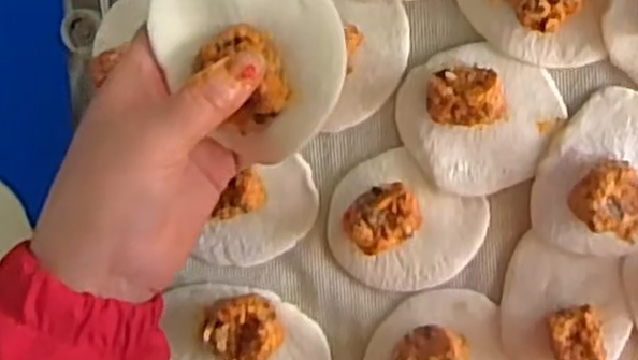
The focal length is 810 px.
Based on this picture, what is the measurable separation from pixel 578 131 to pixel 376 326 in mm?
180

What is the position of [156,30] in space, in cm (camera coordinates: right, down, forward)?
(-7.2, -6.7, 37.4)

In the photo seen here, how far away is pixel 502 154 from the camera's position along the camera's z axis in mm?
497

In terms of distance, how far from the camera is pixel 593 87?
1.582 feet

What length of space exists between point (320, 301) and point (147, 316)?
0.184 meters

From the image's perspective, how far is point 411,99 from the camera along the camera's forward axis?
504 millimetres

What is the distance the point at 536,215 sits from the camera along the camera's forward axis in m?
0.503

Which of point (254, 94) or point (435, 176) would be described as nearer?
point (254, 94)

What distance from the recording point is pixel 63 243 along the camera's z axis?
34.3cm

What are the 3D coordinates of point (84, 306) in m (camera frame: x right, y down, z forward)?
(-0.093, 0.051, 0.343)

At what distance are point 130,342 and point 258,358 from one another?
0.571 feet

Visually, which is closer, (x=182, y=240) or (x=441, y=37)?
(x=182, y=240)

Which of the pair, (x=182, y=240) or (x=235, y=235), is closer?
(x=182, y=240)

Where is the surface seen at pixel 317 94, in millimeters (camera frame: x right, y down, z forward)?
(0, -39, 372)

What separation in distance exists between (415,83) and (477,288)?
0.456 feet

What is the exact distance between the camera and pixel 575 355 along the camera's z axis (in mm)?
484

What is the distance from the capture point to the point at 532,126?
0.493 metres

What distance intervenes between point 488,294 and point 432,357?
0.055 m

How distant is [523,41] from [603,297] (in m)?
0.170

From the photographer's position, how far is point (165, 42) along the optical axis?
375 mm

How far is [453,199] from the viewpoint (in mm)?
505
